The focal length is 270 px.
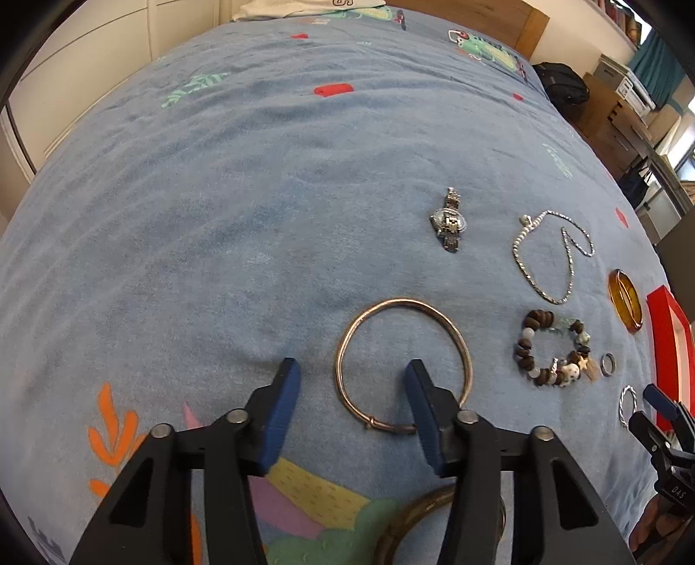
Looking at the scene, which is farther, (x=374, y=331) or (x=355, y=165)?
(x=355, y=165)

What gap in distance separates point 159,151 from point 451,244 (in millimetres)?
236

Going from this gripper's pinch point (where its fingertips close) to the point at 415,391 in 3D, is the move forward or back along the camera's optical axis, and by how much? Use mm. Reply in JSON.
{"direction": "back", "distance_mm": 31}

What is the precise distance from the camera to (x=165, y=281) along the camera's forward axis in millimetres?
115

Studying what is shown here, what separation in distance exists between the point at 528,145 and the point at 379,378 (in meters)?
0.371

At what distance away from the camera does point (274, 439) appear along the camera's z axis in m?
0.074

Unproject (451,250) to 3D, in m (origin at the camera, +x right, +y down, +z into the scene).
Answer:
(0.061, -0.028, 0.155)

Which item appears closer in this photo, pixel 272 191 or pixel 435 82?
pixel 272 191

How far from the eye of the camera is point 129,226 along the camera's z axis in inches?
4.82

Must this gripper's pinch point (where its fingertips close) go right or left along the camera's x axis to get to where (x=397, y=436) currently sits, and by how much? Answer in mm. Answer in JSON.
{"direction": "right", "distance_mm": 20}

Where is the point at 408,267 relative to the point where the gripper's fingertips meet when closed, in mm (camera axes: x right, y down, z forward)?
(30, -50, 13)

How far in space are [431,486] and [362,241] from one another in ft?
0.434

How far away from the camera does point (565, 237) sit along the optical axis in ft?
0.614

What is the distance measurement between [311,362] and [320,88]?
10.82 inches

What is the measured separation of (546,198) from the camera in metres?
0.208

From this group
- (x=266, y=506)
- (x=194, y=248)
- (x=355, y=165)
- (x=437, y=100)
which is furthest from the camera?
(x=437, y=100)

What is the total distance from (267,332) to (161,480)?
80 millimetres

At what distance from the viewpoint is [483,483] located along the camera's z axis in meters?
0.048

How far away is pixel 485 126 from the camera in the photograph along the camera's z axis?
0.836ft

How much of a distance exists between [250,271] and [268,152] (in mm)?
97

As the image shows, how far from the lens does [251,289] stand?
12.3 centimetres

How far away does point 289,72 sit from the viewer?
0.239 m

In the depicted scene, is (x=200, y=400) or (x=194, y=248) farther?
(x=194, y=248)

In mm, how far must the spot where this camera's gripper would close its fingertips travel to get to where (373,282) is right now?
44

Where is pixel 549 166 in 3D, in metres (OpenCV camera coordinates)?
(0.265, -0.175, 0.258)

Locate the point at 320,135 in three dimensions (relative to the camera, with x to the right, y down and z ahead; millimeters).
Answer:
(-25, -124, 180)

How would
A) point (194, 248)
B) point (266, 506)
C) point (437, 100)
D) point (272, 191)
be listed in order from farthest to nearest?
point (437, 100) > point (272, 191) > point (194, 248) > point (266, 506)
